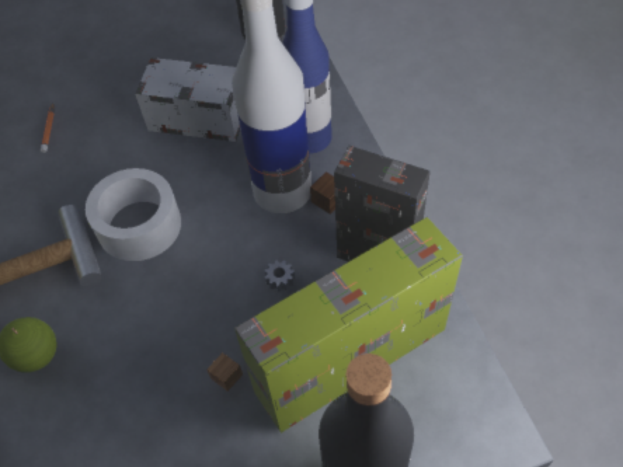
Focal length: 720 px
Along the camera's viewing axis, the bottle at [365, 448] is 51.8 centimetres out.
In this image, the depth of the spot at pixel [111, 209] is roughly 91.9 centimetres.
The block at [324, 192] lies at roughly 89.5 centimetres from the camera.
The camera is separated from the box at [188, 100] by 94.3 centimetres.
